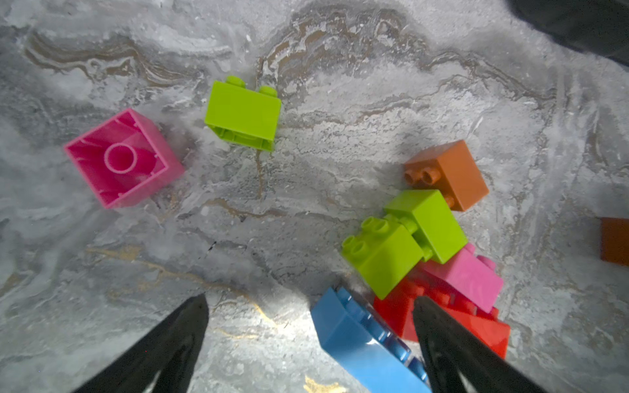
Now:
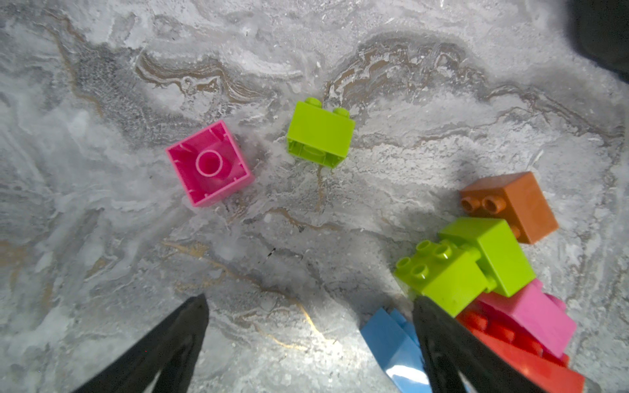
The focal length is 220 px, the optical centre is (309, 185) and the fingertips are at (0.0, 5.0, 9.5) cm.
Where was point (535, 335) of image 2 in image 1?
[467, 295]
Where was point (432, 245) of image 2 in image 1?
[375, 221]
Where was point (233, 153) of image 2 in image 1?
[149, 144]
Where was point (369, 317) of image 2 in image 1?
[318, 297]
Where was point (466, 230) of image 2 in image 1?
[405, 203]
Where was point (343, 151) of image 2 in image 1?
[271, 134]
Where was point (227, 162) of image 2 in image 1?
[147, 155]
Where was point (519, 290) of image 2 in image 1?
[453, 256]
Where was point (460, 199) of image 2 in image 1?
[403, 173]
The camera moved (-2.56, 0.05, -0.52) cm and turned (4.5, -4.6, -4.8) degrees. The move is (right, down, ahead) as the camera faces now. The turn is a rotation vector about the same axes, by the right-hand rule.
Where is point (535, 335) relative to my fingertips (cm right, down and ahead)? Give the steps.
Match in image 1: (467, 295)
Lens distortion: small
Without the rotation = (467, 295) rotated by (-4.5, 4.6, 4.8) degrees = (492, 341)
Parallax in x = 492 - 535 = -43 px
Pixels from centre = 492 - 309 = 183 px
Depth = (focal length * move right - pixels from centre * move ahead) / parallax = (220 * (-2.56) - 183 * (-0.52)) / (-43) = (-563.2 - (-95.16)) / (-43) = -468.04 / (-43) = 10.9 cm
Right of the camera ~ 11.2 cm
Down from the camera ~ 7.0 cm
Offset = (right, down, depth) - fingertips = (11.2, 7.0, 10.9) - (0.0, 5.0, 9.5) = (11.2, 2.0, 1.4) cm
Is that point where the fingertips would close? no
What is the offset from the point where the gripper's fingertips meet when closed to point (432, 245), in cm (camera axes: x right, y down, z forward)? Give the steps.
Match in image 1: (375, 221)
Lens distortion: small
Without the rotation = (375, 221) rotated by (-4.5, 4.6, 4.8) degrees = (392, 247)
Parallax in x = 392 - 432 = -40 px
Pixels from centre = 392 - 309 = 83 px
Depth = (focal length * move right - pixels from centre * move ahead) / parallax = (220 * (-2.56) - 83 * (-0.52)) / (-40) = (-563.2 - (-43.16)) / (-40) = -520.04 / (-40) = 13.0 cm
Right of the camera ~ 7.3 cm
Down from the camera ~ 3.3 cm
Offset = (right, down, depth) - fingertips = (7.3, 3.3, 13.0) - (0.0, 5.0, 9.5) = (7.3, -1.7, 3.5) cm
Is that point where the fingertips would close? no
